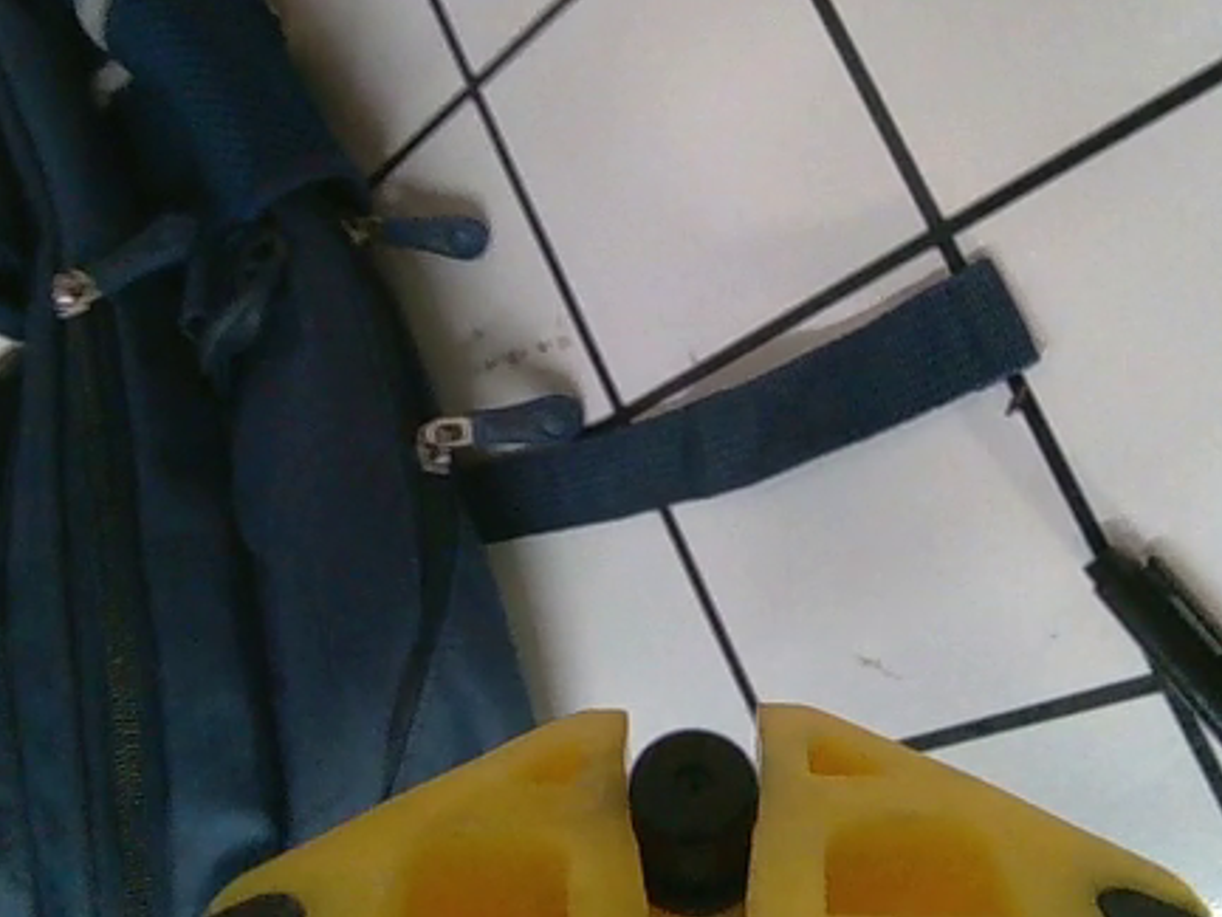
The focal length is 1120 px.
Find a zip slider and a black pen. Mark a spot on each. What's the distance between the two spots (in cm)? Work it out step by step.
Zip slider: pixel (543, 421), depth: about 29.7 cm
Black pen: pixel (1203, 670), depth: about 20.8 cm
Offset across the image: about 14.0 cm
Depth offset = 29.7 - 20.8 = 8.9 cm
Straight-line distance = sqrt(offset across the image^2 + depth offset^2) = sqrt(14.0^2 + 8.9^2) = 16.6 cm
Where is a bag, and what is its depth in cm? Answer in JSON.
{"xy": [167, 613], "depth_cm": 26.4}
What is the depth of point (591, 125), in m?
0.285
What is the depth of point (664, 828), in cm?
7.7
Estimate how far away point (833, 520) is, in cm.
25.9
